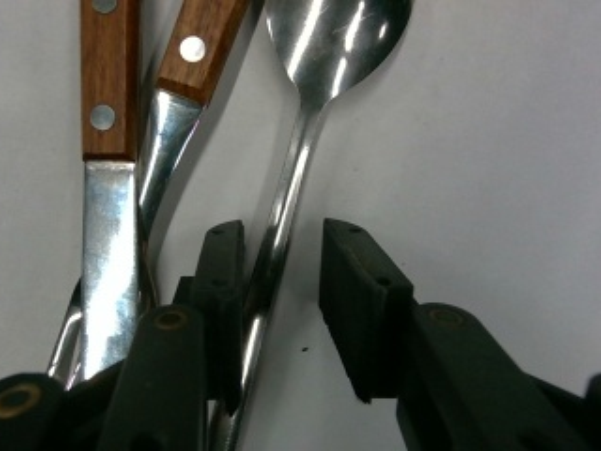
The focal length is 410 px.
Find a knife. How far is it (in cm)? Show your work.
Location: (107, 42)
Edge pixels: (85, 190), (136, 191)
Apparent size = sqrt((136 - 85)**2 + (191 - 190)**2) = 51 px
Physical size ~ 1.2 cm
Depth = focal length * physical size / apparent size = 410 * 1.2 / 51 = 9.6 cm
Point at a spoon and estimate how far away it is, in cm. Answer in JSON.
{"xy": [333, 36], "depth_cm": 10.0}
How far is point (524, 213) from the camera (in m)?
0.108
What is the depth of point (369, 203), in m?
0.109
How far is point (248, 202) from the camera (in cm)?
10.9
